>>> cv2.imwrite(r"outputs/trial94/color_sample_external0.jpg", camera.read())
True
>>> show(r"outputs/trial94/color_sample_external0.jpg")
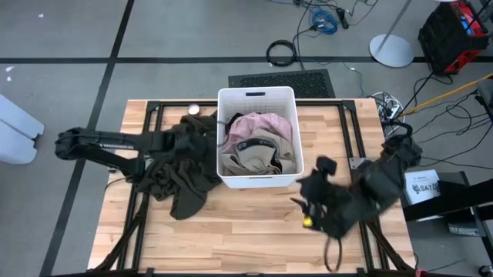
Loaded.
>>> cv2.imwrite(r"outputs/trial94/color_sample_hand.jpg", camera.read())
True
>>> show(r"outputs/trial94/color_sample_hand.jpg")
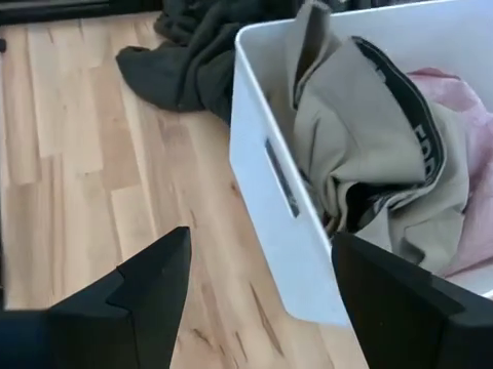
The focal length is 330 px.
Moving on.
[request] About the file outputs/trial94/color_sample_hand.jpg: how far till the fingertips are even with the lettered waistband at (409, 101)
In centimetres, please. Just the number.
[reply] 18.3
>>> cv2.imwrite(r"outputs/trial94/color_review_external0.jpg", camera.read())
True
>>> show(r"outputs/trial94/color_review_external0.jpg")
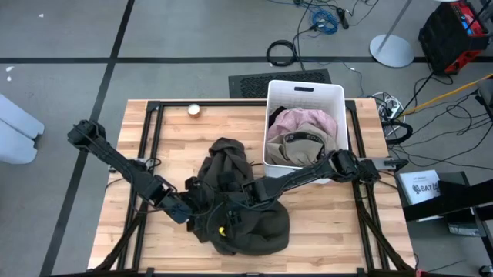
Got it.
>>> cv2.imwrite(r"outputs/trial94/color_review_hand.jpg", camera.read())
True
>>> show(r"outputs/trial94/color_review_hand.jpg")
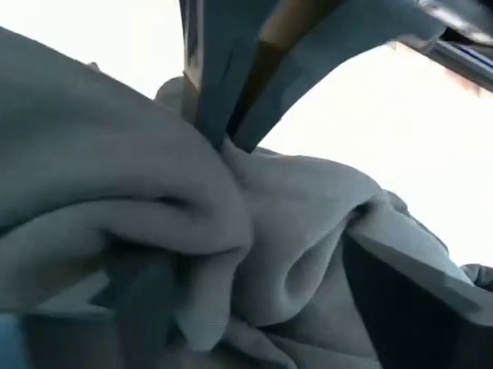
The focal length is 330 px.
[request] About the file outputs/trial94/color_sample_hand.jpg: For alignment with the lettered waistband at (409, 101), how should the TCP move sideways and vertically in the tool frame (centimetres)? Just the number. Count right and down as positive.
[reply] 13.3, -2.6
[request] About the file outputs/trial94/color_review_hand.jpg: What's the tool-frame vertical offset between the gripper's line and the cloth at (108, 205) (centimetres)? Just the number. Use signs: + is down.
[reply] -1.7
